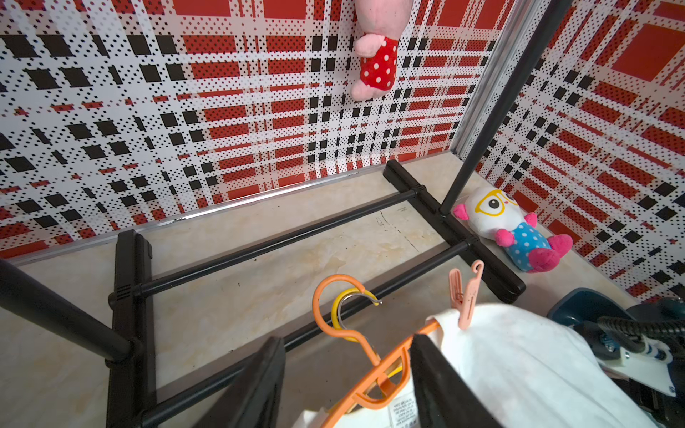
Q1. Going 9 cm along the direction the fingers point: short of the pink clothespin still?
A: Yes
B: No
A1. A

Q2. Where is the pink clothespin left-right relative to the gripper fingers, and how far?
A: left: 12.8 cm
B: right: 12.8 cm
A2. B

